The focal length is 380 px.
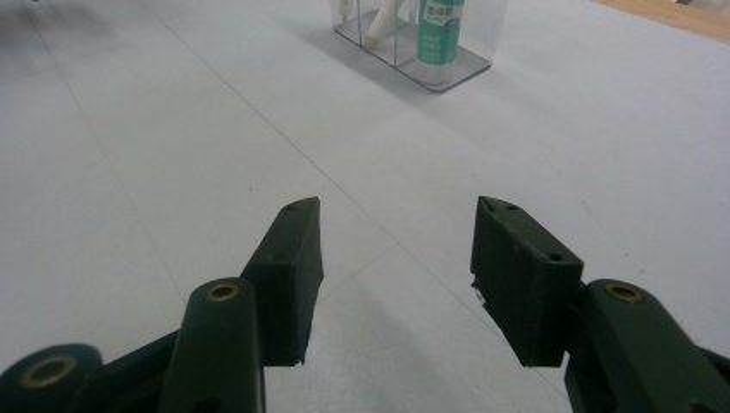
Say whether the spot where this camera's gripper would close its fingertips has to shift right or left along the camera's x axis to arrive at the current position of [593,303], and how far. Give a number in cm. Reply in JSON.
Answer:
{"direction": "right", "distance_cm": 3.1}

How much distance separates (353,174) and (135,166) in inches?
5.21

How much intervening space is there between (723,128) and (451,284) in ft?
0.654

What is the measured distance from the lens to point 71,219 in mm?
198

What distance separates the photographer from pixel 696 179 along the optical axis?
0.644 feet

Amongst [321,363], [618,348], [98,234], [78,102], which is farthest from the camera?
[78,102]

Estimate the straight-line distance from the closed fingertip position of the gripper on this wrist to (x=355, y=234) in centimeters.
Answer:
7.3

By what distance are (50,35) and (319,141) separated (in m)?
0.302

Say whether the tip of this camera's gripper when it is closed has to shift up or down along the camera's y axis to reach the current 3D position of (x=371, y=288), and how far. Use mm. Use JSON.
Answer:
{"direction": "down", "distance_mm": 30}

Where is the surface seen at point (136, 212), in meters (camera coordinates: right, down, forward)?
(-0.122, 0.004, 0.199)

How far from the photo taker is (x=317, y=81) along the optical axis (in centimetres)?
26.8

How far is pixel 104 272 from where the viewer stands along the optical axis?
17.6 cm

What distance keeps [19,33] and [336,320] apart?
40.6 cm

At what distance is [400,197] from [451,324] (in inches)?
2.79

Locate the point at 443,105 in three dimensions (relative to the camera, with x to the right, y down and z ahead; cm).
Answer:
(5.1, -6.5, 24.3)

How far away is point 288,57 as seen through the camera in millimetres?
292

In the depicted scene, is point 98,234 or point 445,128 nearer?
point 98,234

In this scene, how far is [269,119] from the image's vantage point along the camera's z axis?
24.3cm

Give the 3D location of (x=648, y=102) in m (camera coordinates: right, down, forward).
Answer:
(0.181, -0.066, 0.237)

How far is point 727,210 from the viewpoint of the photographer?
184 mm

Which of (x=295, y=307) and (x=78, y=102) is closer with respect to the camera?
(x=295, y=307)

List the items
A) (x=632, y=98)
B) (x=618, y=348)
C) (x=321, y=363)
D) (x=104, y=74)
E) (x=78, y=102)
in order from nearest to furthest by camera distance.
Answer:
1. (x=618, y=348)
2. (x=321, y=363)
3. (x=632, y=98)
4. (x=78, y=102)
5. (x=104, y=74)

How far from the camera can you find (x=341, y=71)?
10.81 inches

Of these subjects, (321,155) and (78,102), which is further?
(78,102)

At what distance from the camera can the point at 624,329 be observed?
2.26 inches

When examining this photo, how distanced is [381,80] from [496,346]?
0.627 ft

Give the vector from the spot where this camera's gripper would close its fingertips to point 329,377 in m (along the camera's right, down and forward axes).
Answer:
(-0.022, 0.059, 0.031)
